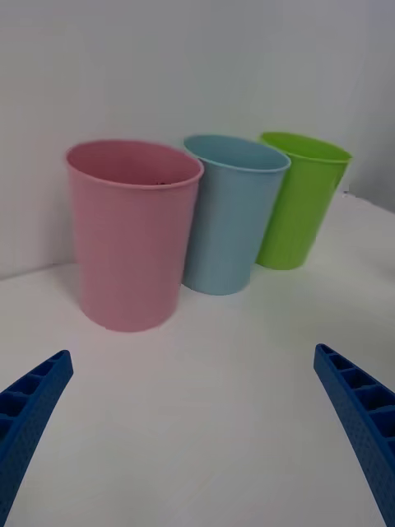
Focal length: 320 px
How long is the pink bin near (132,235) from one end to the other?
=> 0.265 metres
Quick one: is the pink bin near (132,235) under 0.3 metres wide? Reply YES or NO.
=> YES
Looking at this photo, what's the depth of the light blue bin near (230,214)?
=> 0.452 metres
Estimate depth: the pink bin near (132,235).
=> 0.359 metres
